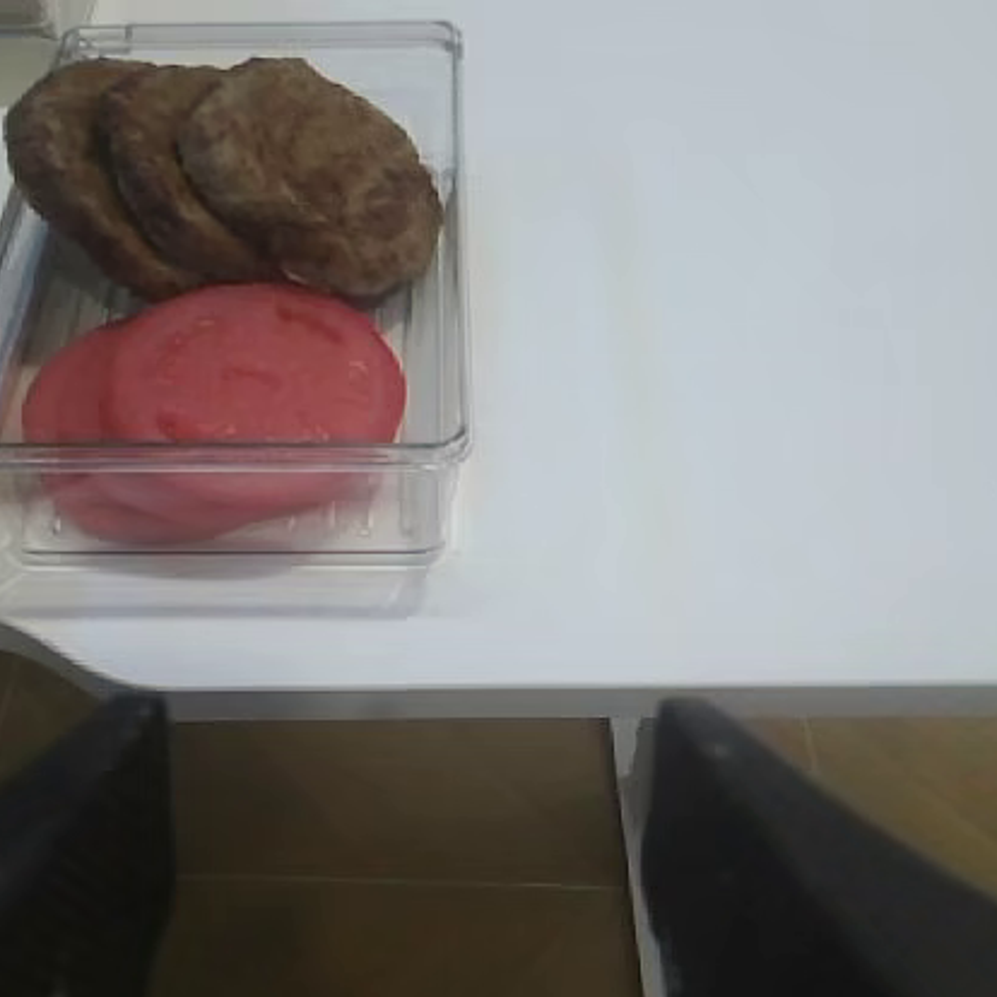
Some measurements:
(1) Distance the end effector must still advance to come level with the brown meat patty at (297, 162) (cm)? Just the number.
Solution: 27.3
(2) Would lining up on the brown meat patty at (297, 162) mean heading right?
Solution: No.
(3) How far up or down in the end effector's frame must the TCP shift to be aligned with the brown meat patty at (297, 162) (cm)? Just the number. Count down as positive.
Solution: -4.3
